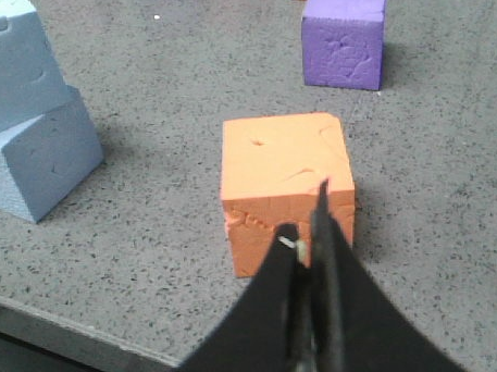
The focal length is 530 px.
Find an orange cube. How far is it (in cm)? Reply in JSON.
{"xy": [278, 158], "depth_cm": 26.8}
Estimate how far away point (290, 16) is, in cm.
50.7
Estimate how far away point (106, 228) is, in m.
0.31
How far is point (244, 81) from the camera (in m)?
0.43
